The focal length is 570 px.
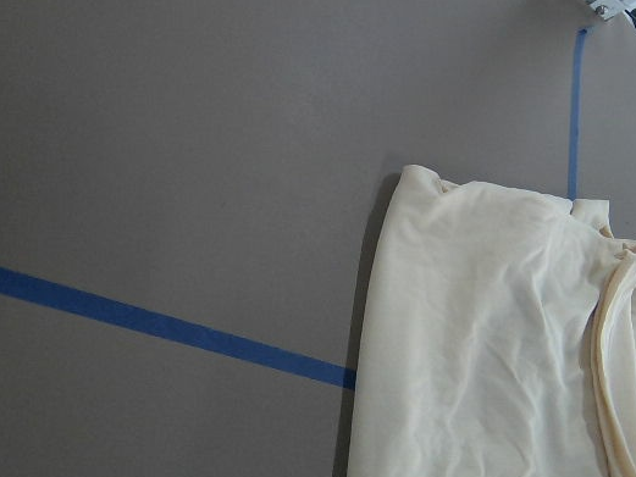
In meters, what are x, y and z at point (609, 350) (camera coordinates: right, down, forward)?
(0.208, 0.080, 0.400)

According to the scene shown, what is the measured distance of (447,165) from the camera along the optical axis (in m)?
0.371

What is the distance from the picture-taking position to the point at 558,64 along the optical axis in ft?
1.520

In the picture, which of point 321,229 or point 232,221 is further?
point 321,229

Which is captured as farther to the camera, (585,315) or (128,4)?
(585,315)

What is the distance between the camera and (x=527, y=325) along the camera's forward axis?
0.357 metres

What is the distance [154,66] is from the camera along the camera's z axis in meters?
0.275

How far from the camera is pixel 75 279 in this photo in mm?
237

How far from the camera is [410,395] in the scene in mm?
305

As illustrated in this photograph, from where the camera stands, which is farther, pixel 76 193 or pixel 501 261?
pixel 501 261

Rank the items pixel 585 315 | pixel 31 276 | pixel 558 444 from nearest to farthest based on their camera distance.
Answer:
pixel 31 276 → pixel 558 444 → pixel 585 315

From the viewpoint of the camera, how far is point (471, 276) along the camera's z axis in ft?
1.141

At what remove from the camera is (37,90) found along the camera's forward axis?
9.64 inches

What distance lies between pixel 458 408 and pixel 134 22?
263 millimetres

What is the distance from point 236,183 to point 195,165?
2.2 cm

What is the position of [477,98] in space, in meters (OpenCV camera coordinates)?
(0.113, -0.100, 0.400)

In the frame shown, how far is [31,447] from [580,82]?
1.539 ft

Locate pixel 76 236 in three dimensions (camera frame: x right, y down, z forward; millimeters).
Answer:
(-101, -1, 240)

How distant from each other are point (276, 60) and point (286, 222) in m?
0.093

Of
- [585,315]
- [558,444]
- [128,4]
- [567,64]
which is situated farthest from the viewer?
[567,64]

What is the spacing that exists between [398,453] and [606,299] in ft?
0.661

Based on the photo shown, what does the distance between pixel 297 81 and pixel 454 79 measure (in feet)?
0.425

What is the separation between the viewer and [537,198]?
0.359m
